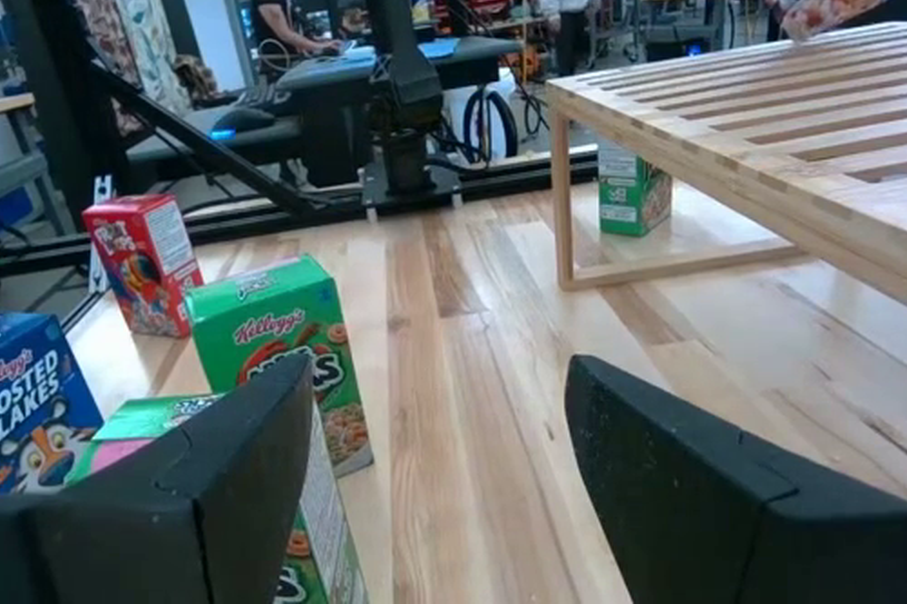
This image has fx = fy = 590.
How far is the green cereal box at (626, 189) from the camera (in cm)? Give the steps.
Actual size ≈ 7.5 cm
Edges: (599, 189), (672, 189)
Apparent size = 672 - 599 = 73 px
Distance = focal length · actual size / apparent size = 590 · 7.5 / 73 = 60.6 cm
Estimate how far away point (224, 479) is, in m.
0.064
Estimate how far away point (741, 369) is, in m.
0.372
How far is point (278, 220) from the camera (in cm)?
77.0
